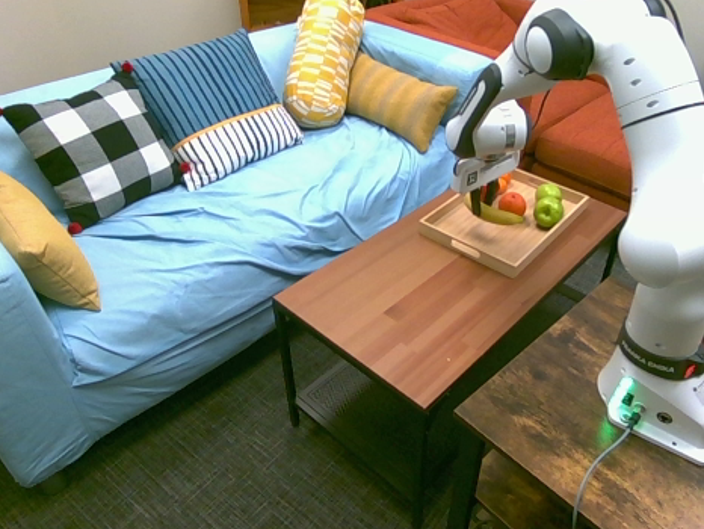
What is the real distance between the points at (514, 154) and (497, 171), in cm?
6.0
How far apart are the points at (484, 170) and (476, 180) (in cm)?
3.1
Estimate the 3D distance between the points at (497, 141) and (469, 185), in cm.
18.2
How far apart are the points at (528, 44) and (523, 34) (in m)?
0.02
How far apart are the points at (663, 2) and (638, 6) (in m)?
0.05
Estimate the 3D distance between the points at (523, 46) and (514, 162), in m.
0.47
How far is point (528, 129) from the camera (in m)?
1.24
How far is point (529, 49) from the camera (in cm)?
101.1
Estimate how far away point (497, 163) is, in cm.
142.7
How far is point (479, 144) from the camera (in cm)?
122.1
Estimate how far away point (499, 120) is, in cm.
123.0
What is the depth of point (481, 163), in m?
1.38
